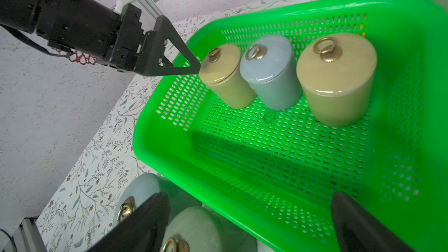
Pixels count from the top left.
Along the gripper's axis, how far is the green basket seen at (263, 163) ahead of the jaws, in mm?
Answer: Around 142 millimeters to go.
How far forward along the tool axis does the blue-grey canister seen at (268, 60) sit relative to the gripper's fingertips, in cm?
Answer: Roughly 17.3 centimeters ahead of the tips.
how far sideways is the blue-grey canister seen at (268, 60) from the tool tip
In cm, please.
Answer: Close to 2.3 centimeters right.
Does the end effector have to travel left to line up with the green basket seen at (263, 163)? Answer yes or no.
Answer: no
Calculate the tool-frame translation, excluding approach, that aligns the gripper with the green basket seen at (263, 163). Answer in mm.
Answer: Move the gripper 19 millimeters right and 110 millimeters down.
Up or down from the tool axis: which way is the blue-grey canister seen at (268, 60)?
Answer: Move the gripper up.
